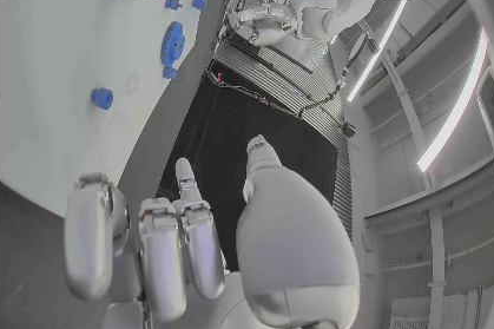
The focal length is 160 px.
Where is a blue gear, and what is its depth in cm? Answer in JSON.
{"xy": [172, 43], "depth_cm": 19.8}
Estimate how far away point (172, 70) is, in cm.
24.2
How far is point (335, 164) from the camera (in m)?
1.318
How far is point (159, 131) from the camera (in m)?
0.350
